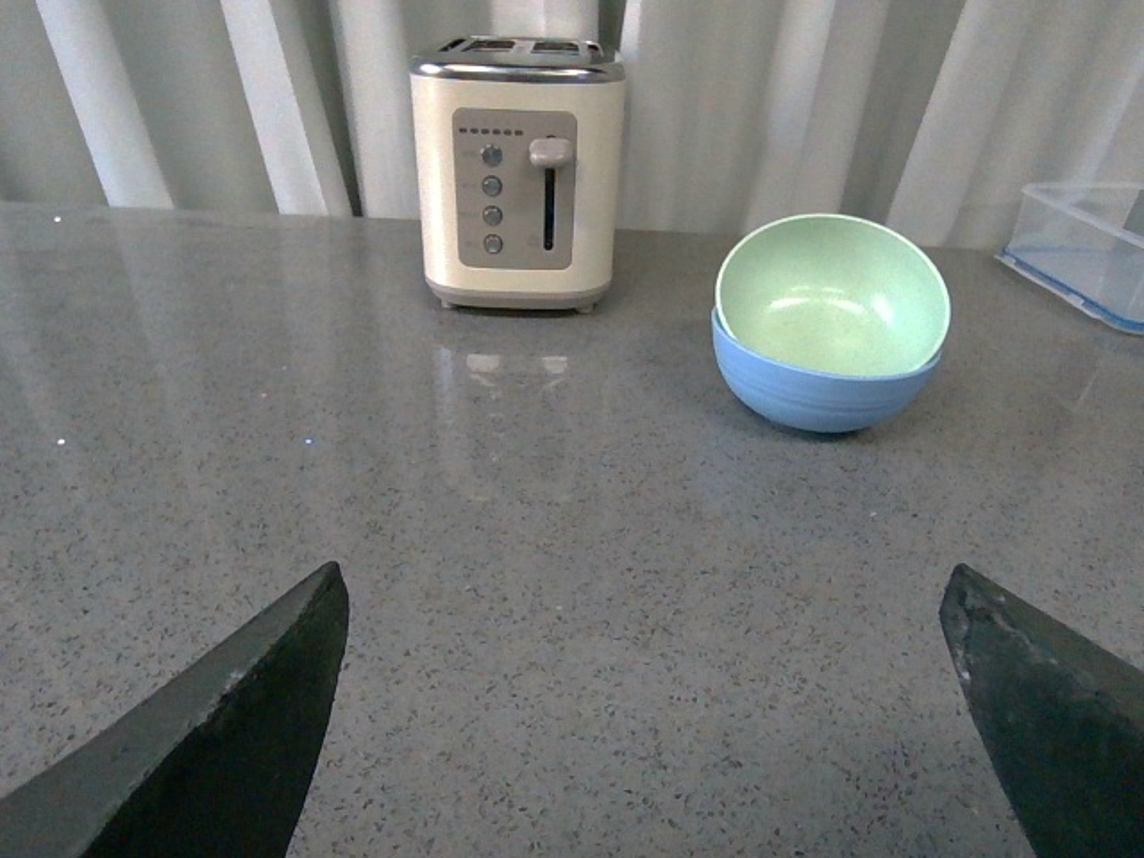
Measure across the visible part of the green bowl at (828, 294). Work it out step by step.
Real span ≈ 13.1 cm
Edges: (721, 270), (949, 316)
Span in the image = √((949 − 721)² + (316 − 270)²) = 233 px
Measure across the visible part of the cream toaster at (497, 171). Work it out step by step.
Real span ≈ 14.3 cm
Edges: (417, 169), (617, 175)
Span in the image = √((617 − 417)² + (175 − 169)²) = 200 px
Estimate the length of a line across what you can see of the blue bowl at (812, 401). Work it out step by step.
Real span ≈ 11.0 cm
Edges: (717, 363), (912, 399)
Span in the image = √((912 − 717)² + (399 − 363)²) = 198 px
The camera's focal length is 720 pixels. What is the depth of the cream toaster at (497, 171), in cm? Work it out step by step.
Distance = focal length × real span ÷ span in the image = 720 × 14.3 ÷ 200 = 51.5 cm
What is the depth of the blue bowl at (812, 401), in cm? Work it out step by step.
Distance = focal length × real span ÷ span in the image = 720 × 11.0 ÷ 198 = 40.0 cm
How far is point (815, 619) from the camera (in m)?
0.306
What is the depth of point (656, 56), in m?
0.677
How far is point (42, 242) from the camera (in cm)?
68.8
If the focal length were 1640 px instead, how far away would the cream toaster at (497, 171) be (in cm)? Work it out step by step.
Distance = focal length × real span ÷ span in the image = 1640 × 14.3 ÷ 200 = 117.3 cm
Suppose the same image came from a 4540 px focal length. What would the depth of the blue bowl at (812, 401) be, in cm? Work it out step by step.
Distance = focal length × real span ÷ span in the image = 4540 × 11.0 ÷ 198 = 252.2 cm
